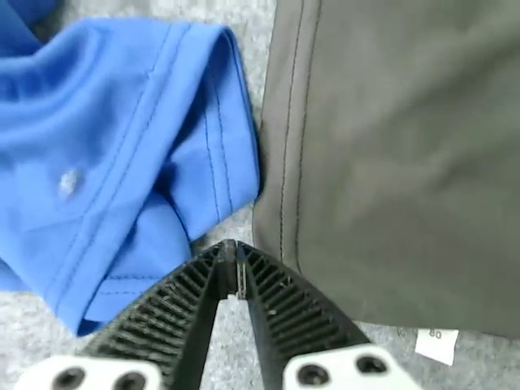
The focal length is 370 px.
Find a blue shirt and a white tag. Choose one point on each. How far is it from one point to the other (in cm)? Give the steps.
Blue shirt: pixel (128, 144), depth ≈ 13.5 cm
White tag: pixel (435, 343), depth ≈ 16.0 cm
Gap across the image ≈ 15.0 cm
Depth gap = 16.0 − 13.5 = 2.5 cm
Distance = √(gap across the image² + depth gap²) = √(15.0² + 2.5²) = 15.2 cm
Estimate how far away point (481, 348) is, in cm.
16.2
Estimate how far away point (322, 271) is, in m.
0.16
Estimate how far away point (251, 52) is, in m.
0.16
